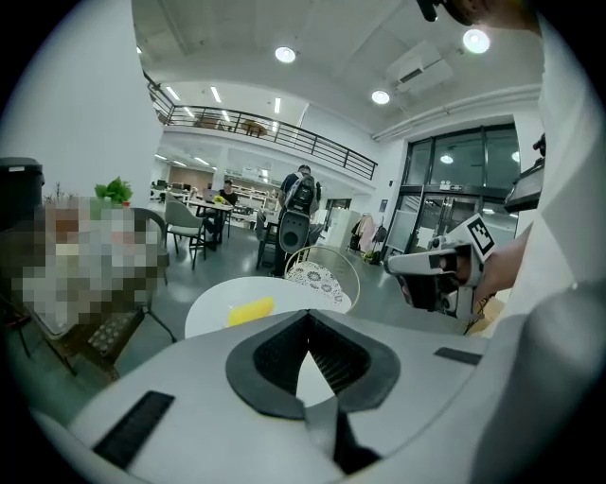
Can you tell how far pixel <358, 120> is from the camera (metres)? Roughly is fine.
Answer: 4.1
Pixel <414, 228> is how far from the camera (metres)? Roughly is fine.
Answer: 3.6
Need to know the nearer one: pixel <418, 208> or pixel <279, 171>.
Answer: pixel <418, 208>
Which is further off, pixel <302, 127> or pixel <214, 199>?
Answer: pixel <302, 127>
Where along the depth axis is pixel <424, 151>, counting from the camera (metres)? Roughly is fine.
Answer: 3.4
